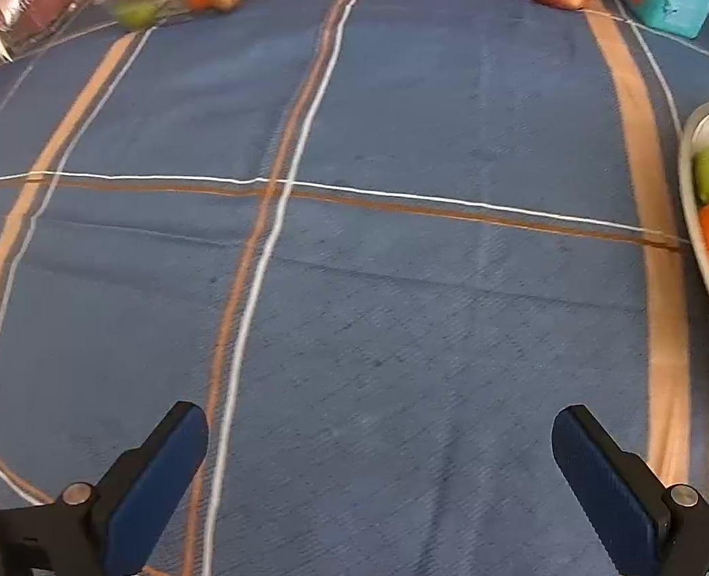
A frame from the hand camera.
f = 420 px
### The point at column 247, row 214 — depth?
about 207 millimeters

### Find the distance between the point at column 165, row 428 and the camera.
about 87 millimeters

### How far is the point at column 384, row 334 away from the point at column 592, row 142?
about 160 millimeters

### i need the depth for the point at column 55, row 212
about 232 millimeters

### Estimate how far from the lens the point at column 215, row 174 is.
about 221 millimeters

